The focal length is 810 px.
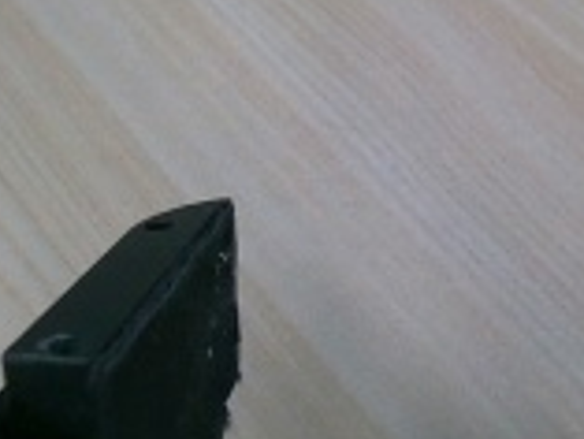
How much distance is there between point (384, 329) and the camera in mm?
139

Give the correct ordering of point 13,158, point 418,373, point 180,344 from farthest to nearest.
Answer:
point 13,158 > point 418,373 > point 180,344

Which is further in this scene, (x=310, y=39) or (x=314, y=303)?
(x=310, y=39)

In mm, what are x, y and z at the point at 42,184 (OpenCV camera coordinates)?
(-45, -7, 159)

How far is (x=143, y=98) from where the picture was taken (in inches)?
6.57

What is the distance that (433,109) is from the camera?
0.160 meters

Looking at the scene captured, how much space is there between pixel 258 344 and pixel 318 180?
0.033 m

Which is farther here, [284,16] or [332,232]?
[284,16]

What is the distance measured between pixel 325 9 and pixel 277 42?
0.014 meters

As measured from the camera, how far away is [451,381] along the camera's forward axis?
13.4 centimetres

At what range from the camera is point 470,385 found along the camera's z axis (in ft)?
0.437

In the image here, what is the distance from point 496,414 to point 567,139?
0.188 feet

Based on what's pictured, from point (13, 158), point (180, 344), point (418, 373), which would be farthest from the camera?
point (13, 158)

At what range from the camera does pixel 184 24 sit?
0.576 ft

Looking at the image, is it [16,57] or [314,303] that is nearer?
[314,303]

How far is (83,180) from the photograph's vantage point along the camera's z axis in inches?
6.26

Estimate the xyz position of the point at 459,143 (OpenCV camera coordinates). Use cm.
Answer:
(3.3, -1.5, 15.6)

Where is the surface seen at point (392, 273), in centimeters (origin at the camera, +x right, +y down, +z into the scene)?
(1.8, 1.0, 14.4)

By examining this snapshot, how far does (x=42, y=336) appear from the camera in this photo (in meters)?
0.072

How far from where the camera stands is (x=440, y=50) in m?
0.166

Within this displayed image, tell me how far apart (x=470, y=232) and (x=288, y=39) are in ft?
0.190

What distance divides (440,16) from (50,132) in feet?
0.270

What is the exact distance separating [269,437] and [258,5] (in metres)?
0.092
